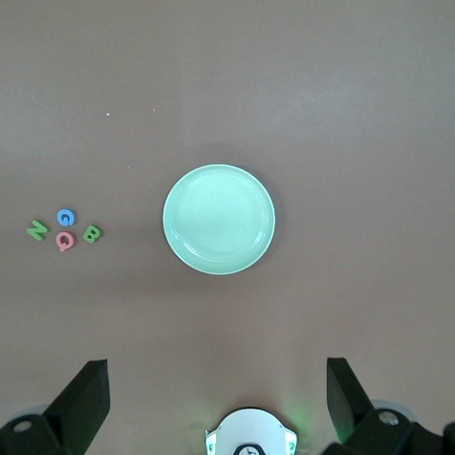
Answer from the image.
1. What's the minimum gripper opening that fits around the green plate at pixel 219,220? Tell me briefly.
The true width of the green plate at pixel 219,220 is 198 millimetres.
2. Could you estimate how far the green plate at pixel 219,220 is from the camera? Tell me briefly.
The distance between the lens and the green plate at pixel 219,220 is 678 millimetres.
